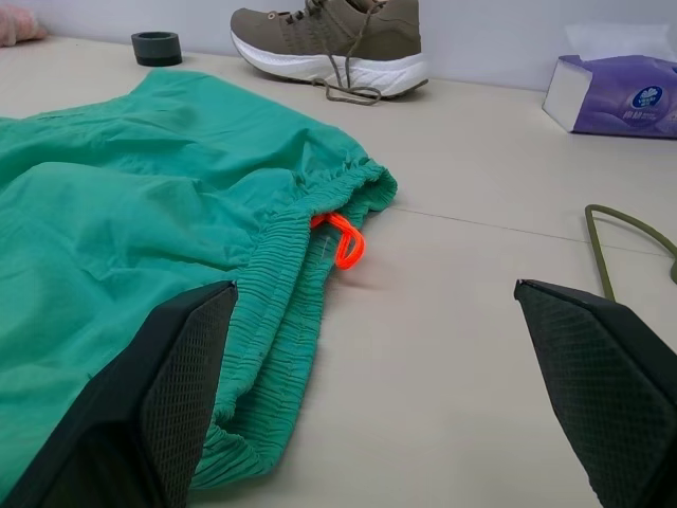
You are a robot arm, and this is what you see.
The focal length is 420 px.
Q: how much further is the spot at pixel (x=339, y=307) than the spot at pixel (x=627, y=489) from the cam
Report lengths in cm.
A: The difference in camera distance, the spot at pixel (x=339, y=307) minus the spot at pixel (x=627, y=489), is 13.7 centimetres.
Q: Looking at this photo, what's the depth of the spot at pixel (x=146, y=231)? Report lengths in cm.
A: From where the picture was taken, the spot at pixel (x=146, y=231) is about 21.5 centimetres away.
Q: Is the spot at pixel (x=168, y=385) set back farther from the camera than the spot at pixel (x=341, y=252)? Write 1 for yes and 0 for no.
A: 0
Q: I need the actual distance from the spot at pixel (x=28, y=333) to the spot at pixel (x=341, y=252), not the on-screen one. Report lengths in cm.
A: Measured in 3D, the distance from the spot at pixel (x=28, y=333) to the spot at pixel (x=341, y=252) is 14.5 centimetres.
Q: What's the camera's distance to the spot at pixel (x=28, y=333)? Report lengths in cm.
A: In camera coordinates, the spot at pixel (x=28, y=333) has a depth of 16.2 centimetres.
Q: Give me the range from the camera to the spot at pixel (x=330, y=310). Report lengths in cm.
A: From where the picture was taken, the spot at pixel (x=330, y=310) is about 19.9 centimetres away.
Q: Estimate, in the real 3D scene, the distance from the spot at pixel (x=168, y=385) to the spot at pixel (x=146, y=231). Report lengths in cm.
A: The Euclidean distance from the spot at pixel (x=168, y=385) to the spot at pixel (x=146, y=231) measures 17.0 centimetres.
